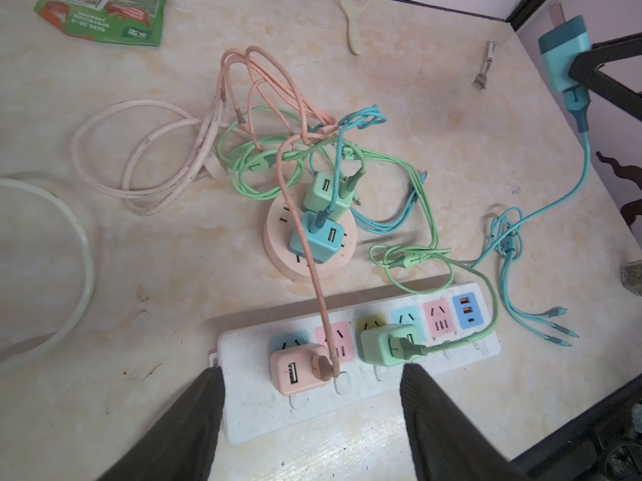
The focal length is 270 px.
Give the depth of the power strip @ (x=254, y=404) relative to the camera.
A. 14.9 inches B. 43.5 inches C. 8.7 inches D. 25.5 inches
C
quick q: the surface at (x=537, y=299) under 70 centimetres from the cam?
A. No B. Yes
B
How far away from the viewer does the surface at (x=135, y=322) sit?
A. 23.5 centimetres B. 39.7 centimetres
A
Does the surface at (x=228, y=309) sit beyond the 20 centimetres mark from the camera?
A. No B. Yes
B
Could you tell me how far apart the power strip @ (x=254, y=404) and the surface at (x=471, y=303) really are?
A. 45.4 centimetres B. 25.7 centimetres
B
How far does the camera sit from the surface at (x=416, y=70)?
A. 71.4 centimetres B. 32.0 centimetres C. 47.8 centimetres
C
